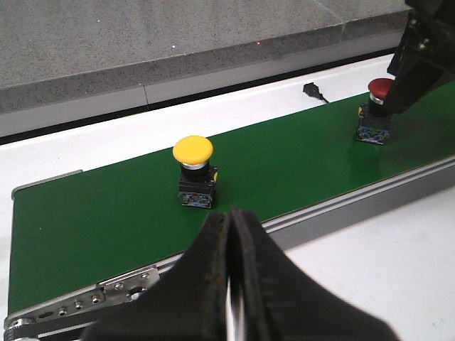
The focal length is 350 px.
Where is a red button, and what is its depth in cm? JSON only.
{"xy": [379, 87], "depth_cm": 38.3}
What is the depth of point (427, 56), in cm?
30.3
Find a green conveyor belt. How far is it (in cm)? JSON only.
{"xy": [87, 227], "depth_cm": 35.9}
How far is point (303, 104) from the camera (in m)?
0.61
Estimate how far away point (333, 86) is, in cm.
65.1
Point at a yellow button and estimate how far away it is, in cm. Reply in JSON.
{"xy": [193, 149], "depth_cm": 31.6}
